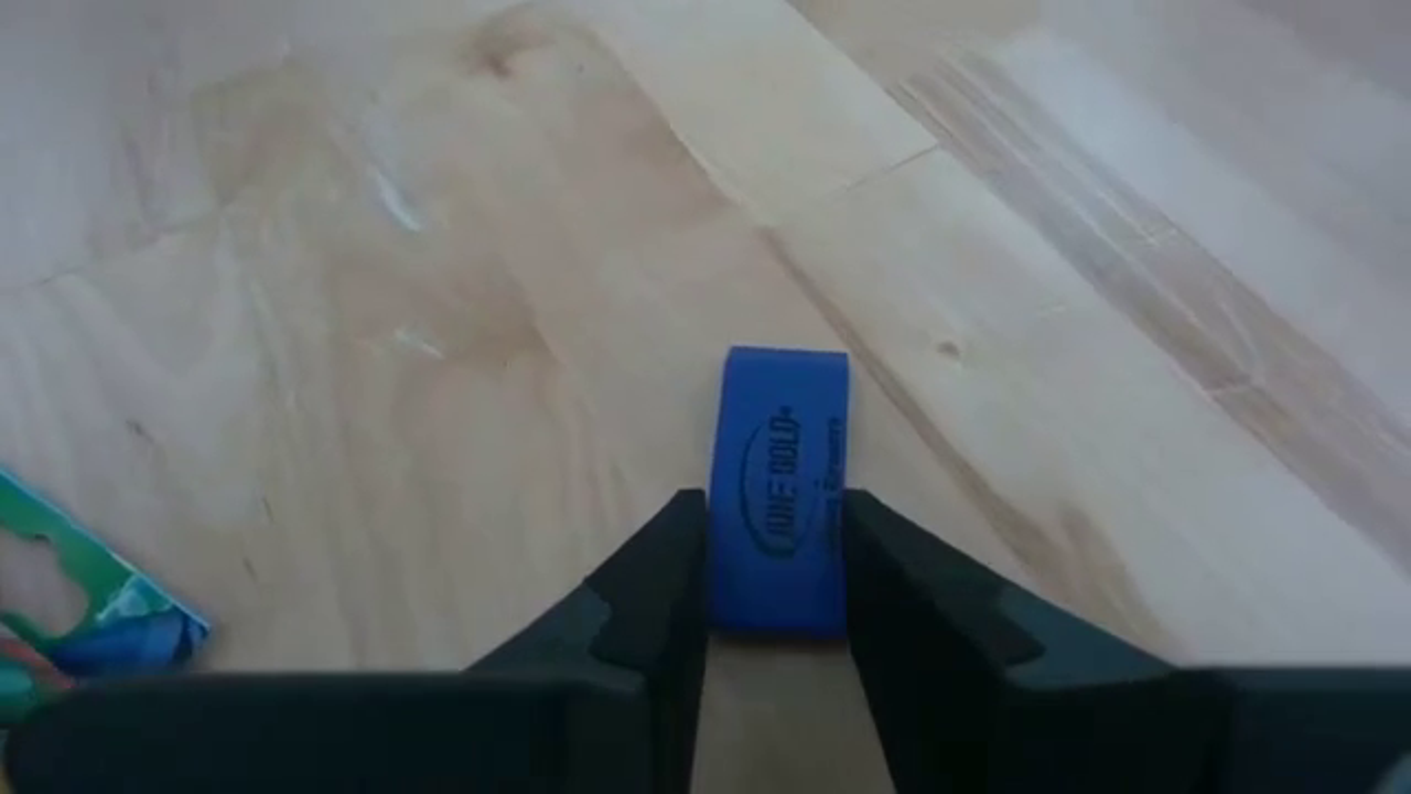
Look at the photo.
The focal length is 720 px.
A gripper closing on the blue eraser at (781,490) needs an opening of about 0.8 inches.
